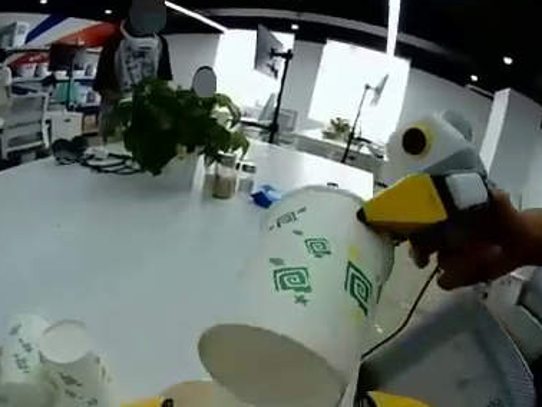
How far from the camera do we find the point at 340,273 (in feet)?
0.334

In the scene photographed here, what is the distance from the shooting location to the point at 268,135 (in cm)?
243.8

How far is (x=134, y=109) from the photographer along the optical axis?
69.3cm

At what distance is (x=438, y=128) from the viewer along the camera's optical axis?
219 millimetres

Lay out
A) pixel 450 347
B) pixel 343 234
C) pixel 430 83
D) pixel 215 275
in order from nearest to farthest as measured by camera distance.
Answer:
pixel 343 234 < pixel 450 347 < pixel 215 275 < pixel 430 83

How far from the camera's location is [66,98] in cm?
313.5

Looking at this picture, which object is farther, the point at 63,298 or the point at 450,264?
the point at 63,298

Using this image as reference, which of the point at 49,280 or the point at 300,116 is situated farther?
the point at 300,116

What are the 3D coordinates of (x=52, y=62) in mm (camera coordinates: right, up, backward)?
(-2654, 1924, -2753)

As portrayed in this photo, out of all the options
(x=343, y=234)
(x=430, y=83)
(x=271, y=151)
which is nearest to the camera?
(x=343, y=234)

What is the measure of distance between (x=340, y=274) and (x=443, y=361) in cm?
28.1

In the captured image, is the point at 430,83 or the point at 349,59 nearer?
the point at 430,83

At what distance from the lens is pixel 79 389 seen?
18.1 cm

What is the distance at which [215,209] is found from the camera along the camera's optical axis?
29.47 inches

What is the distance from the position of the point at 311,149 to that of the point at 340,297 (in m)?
3.643

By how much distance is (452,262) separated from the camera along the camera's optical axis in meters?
0.203

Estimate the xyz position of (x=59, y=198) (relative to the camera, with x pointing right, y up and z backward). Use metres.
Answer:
(-0.535, 0.037, -0.637)

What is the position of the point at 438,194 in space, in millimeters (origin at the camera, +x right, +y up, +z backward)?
(91, 8, -149)

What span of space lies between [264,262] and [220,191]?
74.7 cm

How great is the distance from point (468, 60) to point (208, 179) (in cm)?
512.8

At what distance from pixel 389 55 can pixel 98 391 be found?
5987 mm

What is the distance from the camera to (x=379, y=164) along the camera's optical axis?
3181 mm

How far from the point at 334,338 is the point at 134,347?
1.012 feet
